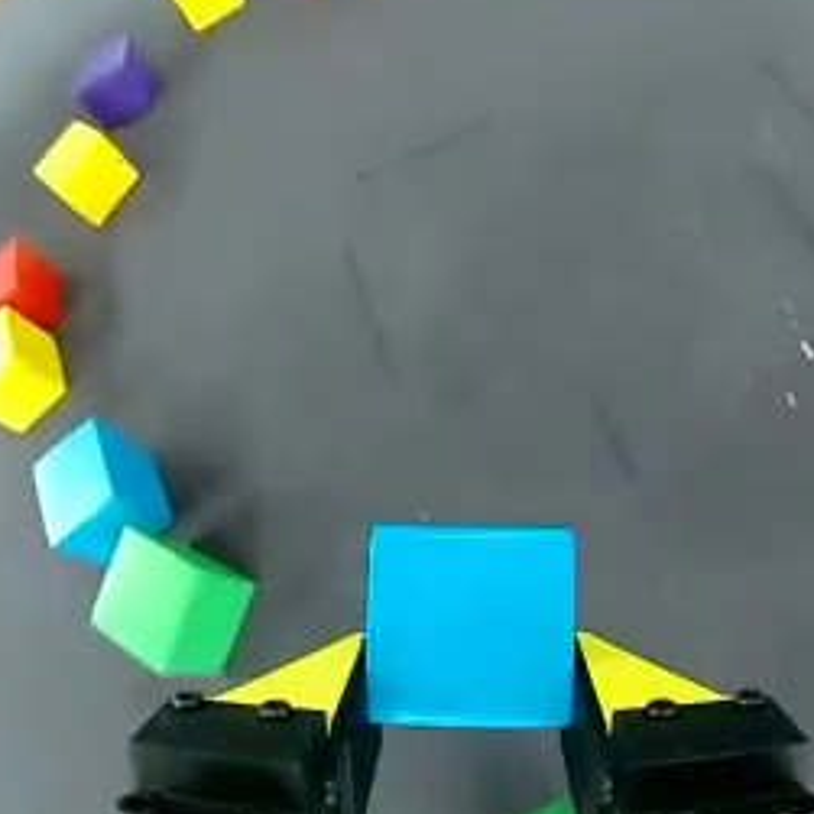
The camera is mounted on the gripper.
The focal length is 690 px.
1. I'm wondering whether the small light blue cube at (471, 627) is less wide than 4 cm.
1) No
2) Yes
2) Yes
2. The small light blue cube at (471, 627) — depth?
1) 19.7 cm
2) 4.6 cm
3) 9.5 cm
3) 9.5 cm
